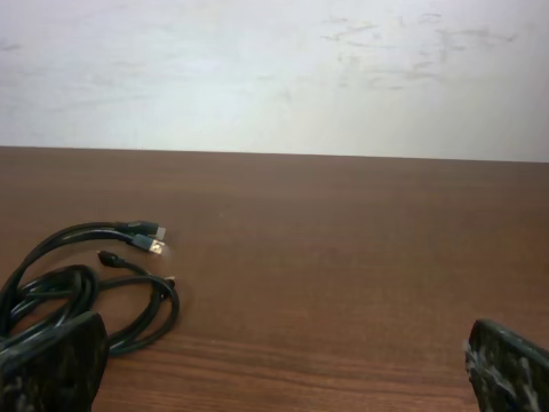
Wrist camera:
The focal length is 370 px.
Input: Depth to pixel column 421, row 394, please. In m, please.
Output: 0.254 metres.
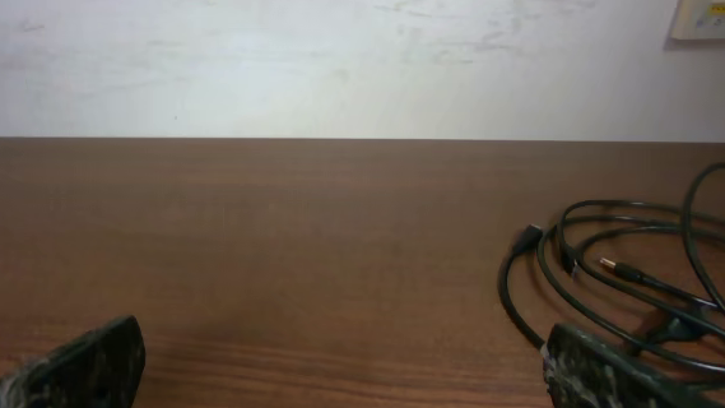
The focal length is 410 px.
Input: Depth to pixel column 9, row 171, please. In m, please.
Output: 0.560 metres.
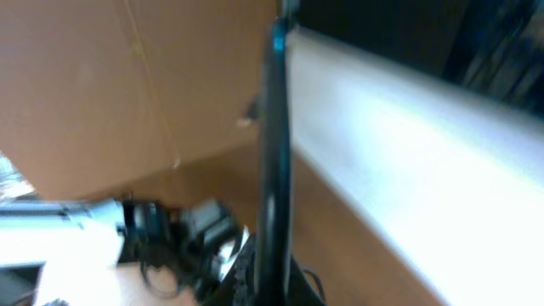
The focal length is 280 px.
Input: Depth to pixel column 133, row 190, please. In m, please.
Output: 0.912 metres.
